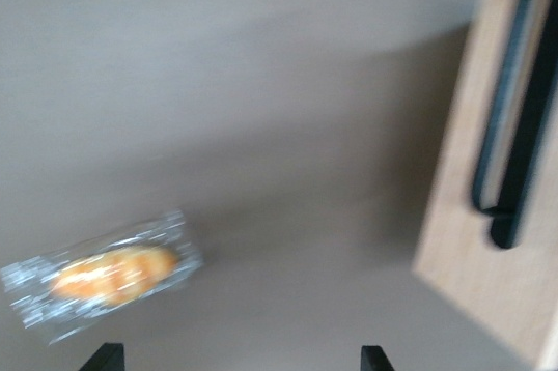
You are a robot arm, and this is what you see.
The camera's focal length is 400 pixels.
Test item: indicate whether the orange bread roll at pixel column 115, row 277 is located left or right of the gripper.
left
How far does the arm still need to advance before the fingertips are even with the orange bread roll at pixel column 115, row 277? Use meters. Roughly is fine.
0.30 meters
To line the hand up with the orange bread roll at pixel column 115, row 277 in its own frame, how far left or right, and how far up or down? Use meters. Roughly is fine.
left by 0.17 meters; down by 0.09 meters
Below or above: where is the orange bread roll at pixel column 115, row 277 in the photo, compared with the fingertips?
above
